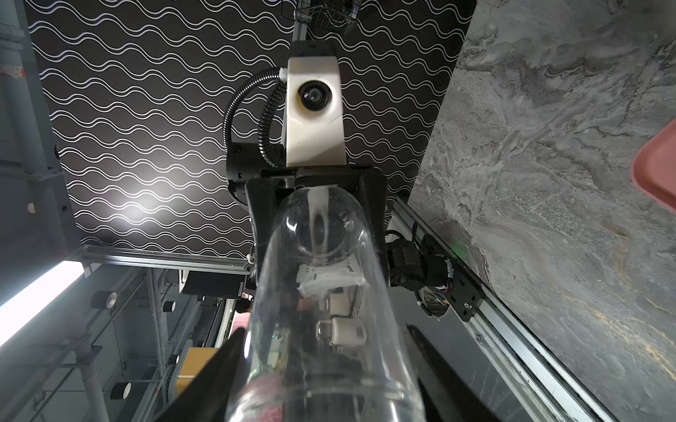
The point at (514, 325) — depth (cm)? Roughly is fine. 37 cm
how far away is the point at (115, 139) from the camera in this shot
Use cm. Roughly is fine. 58 cm
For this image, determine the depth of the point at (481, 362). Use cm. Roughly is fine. 41 cm
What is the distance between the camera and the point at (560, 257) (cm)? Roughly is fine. 32 cm
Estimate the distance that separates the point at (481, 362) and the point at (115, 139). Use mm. 905 mm
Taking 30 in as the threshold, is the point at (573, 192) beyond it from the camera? no
